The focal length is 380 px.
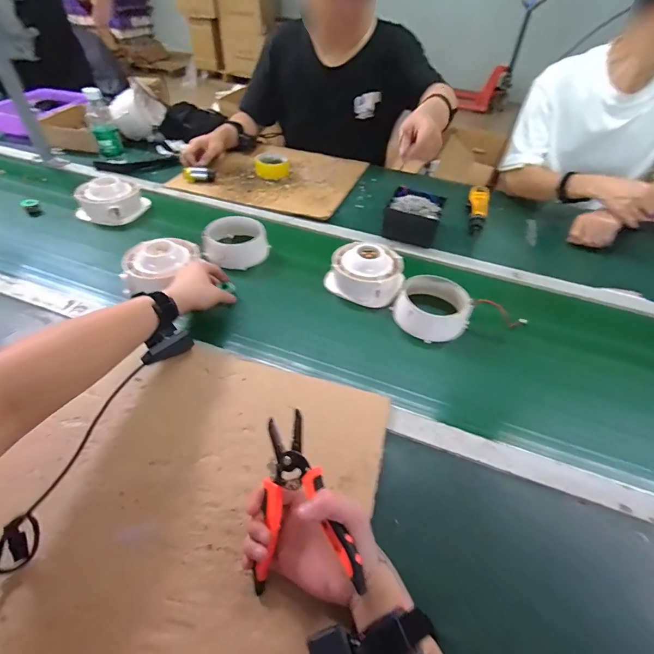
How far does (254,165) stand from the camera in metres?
1.061

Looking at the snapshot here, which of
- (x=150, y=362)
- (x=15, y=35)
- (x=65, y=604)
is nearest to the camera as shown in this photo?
(x=65, y=604)

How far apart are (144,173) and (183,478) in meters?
0.888

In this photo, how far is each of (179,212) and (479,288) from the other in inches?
26.74

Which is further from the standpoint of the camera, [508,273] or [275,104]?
[275,104]

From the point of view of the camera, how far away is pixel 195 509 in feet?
1.354

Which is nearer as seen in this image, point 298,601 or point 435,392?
point 298,601

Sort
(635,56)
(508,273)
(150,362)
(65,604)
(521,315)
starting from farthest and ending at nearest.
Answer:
(635,56)
(508,273)
(521,315)
(150,362)
(65,604)

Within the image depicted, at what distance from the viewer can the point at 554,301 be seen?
734 mm

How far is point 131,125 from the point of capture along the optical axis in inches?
41.35

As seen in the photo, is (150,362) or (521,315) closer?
(150,362)

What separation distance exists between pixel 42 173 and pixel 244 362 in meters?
0.808

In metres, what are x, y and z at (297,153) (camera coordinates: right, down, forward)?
(-0.092, -0.543, 1.183)

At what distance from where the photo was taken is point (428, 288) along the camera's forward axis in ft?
2.311

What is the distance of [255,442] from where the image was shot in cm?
47.2

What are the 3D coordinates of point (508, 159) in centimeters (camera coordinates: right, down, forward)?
(49.4, -45.5, 102.3)

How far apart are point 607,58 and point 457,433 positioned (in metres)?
1.027

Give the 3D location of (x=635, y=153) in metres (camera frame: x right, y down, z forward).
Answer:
(0.782, -0.439, 0.957)

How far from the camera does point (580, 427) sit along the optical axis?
0.552 metres

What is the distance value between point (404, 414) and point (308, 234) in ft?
1.539

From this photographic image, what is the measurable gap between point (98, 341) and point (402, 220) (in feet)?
2.117

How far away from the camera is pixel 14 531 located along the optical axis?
0.359 m

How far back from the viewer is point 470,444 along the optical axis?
0.503 metres
